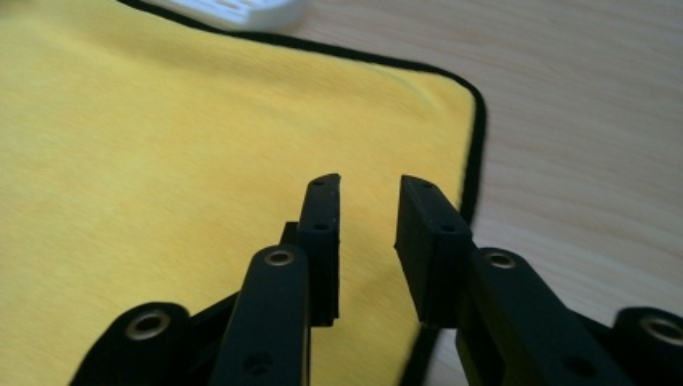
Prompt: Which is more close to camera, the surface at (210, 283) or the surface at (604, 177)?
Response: The surface at (210, 283).

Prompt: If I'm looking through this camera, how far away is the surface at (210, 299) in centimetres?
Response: 15.3 centimeters.

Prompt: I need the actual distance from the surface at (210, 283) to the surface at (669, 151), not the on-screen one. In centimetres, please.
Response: 26.5 centimeters.

